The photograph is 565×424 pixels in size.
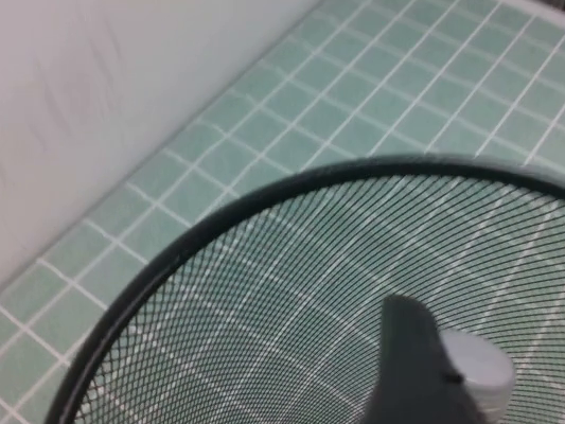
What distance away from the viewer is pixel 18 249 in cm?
50.8

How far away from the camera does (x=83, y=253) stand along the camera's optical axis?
21.41 inches

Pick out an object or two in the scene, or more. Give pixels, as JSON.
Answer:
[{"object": "white cap", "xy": [479, 368]}]

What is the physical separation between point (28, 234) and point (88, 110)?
0.11 metres

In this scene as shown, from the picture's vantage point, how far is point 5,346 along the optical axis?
499 mm

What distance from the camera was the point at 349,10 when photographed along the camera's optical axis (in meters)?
0.71

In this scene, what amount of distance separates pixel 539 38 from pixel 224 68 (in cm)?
33.5

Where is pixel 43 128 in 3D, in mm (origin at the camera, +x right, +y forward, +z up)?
(-168, 456, 59)

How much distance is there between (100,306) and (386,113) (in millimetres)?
318

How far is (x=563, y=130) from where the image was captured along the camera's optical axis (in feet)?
1.97

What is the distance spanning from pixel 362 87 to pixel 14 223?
0.35 meters

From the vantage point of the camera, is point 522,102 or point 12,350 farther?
point 522,102

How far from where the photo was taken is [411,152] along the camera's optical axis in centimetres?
59.3

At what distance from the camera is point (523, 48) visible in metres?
0.67

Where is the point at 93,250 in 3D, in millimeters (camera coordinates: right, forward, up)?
(-159, 545, -33)

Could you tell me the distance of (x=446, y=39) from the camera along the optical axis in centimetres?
68.1

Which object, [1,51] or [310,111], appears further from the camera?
[310,111]

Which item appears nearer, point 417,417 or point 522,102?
point 417,417
